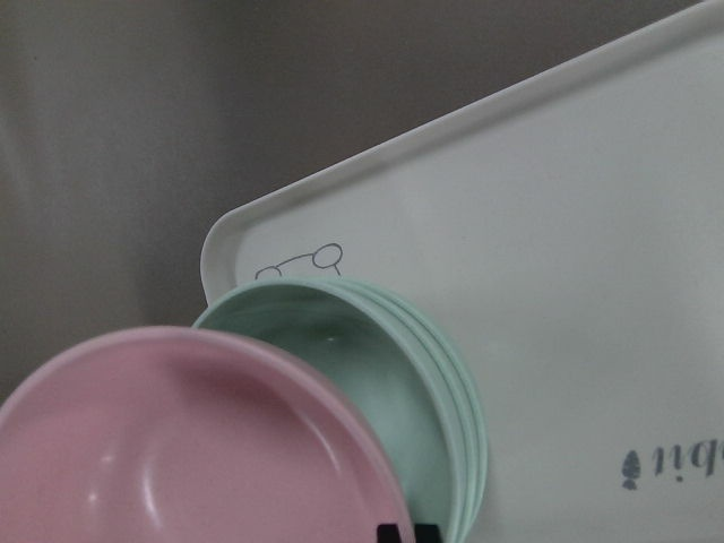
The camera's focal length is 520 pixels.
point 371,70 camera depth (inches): 10.8
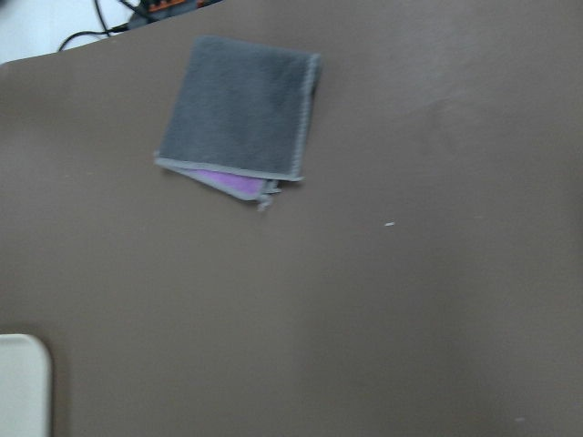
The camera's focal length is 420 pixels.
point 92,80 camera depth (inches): 14.4
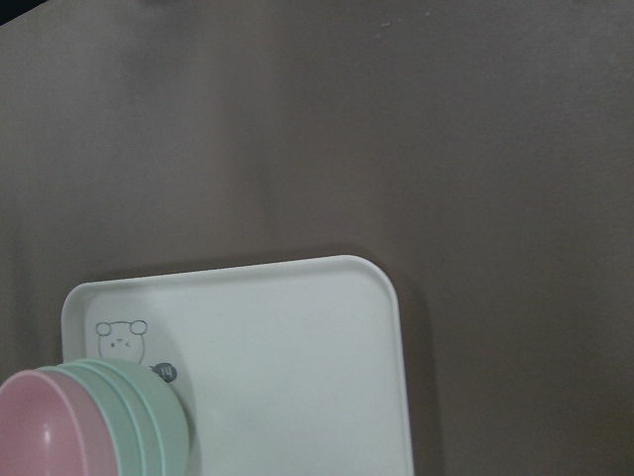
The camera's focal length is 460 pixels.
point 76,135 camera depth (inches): 16.7
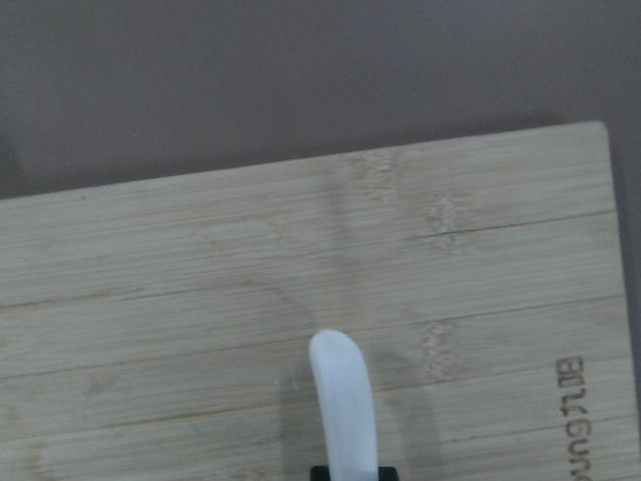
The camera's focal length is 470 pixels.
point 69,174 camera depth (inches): 7.0
